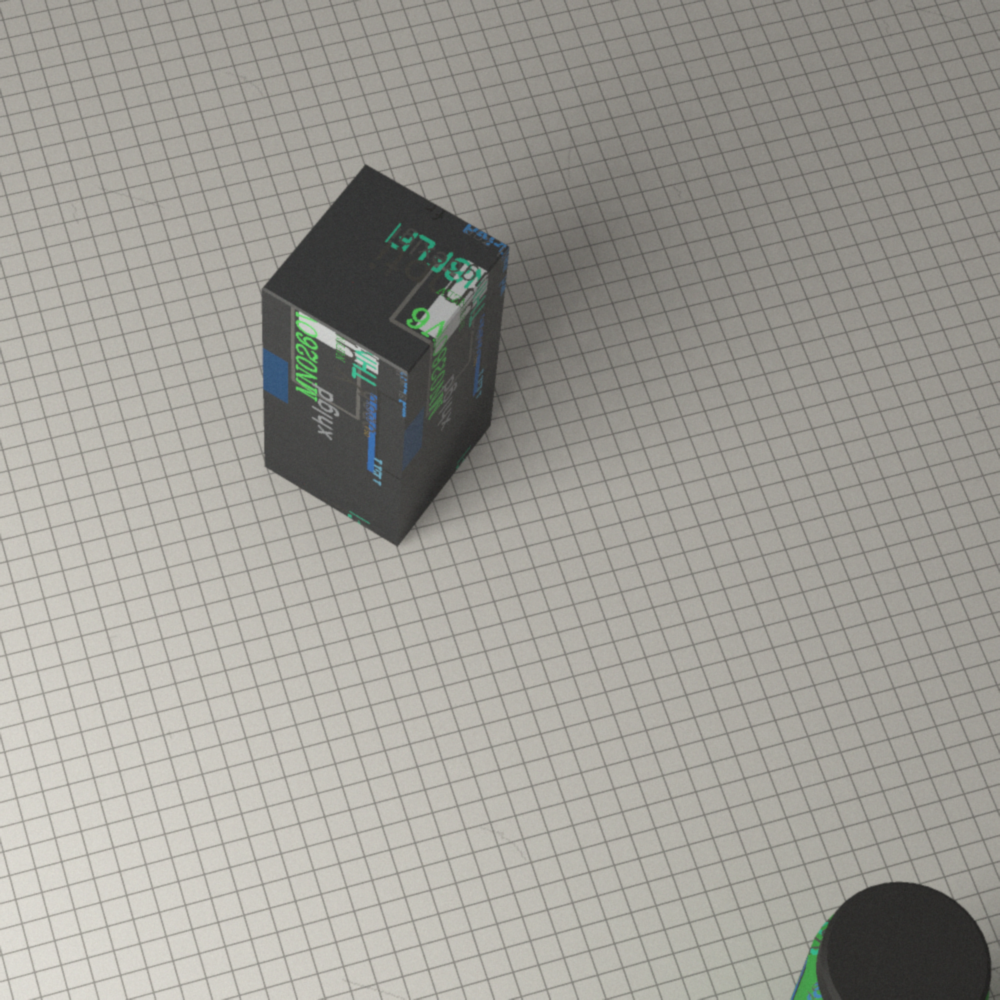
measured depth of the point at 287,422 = 1.3 meters
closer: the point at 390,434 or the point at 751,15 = the point at 390,434
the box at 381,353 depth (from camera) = 1.2 meters
